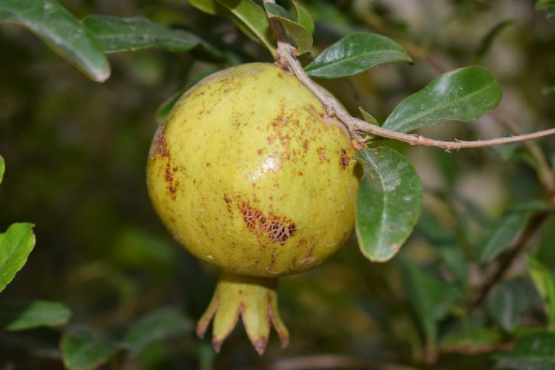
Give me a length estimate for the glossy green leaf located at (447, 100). 4.0cm.
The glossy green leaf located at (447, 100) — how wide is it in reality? 1.5cm.
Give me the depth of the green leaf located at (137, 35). 37.1cm.
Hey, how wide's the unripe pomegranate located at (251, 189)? 6.6cm.
